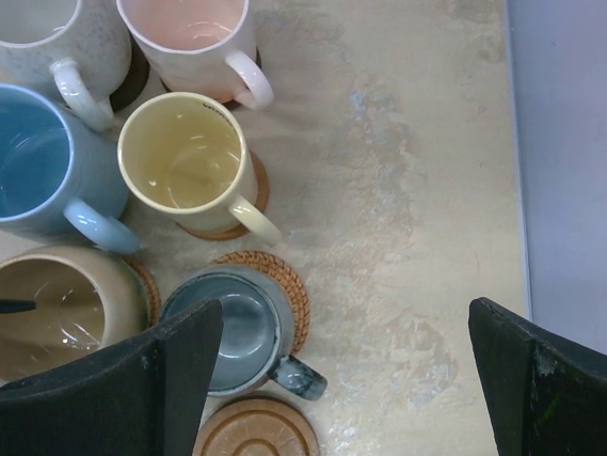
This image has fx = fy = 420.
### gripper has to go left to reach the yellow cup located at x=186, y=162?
Yes

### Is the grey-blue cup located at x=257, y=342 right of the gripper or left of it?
I'm going with left.

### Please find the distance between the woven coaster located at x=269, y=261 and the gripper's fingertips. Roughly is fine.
Roughly 23 cm.

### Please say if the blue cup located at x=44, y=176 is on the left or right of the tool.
My answer: left.

